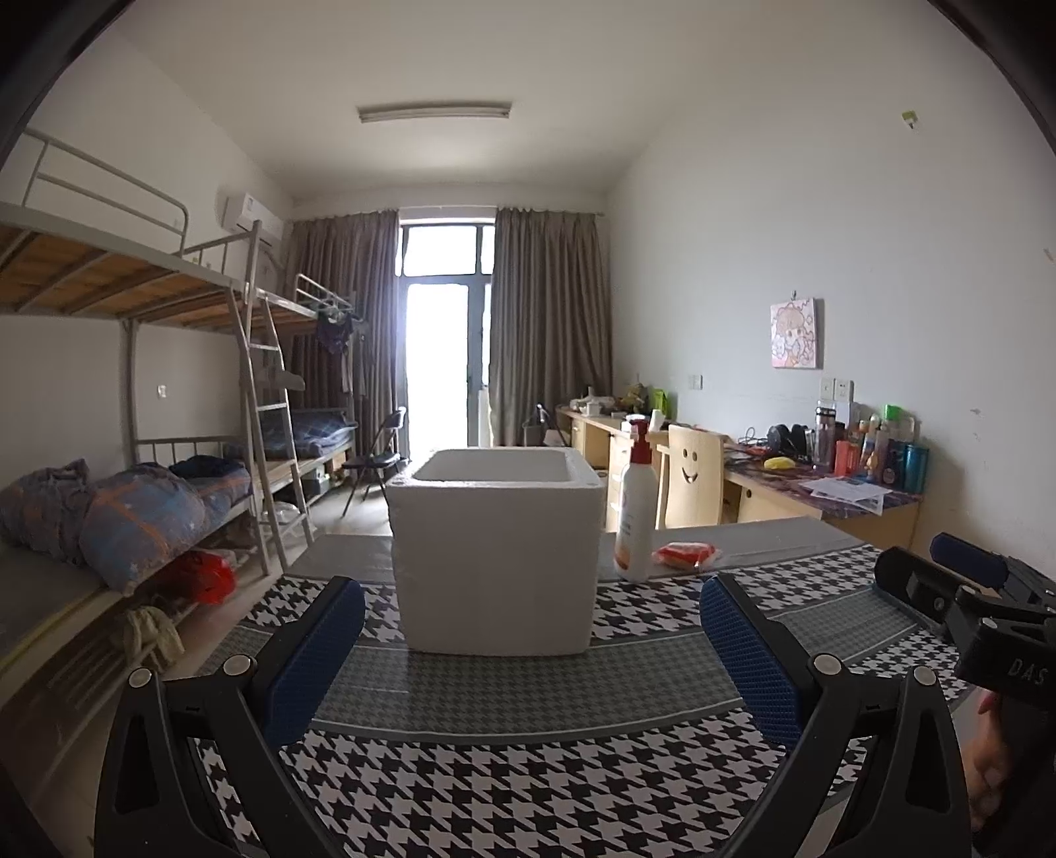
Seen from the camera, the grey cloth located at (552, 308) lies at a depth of 3.79 meters.
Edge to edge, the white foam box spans 0.17 meters.
